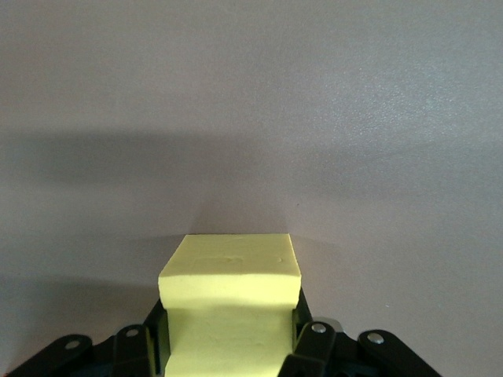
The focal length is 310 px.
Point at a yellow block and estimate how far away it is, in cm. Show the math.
Location: (229, 287)
Endpoints: (163, 305), (295, 305)
Size in the image = 295 − 163 = 132 px
Actual size ≈ 5.7 cm
Depth = focal length × actual size / size in the image = 310 × 5.7 / 132 = 13.4 cm
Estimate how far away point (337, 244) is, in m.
0.18
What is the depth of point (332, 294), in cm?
19.1
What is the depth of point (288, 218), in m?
0.18
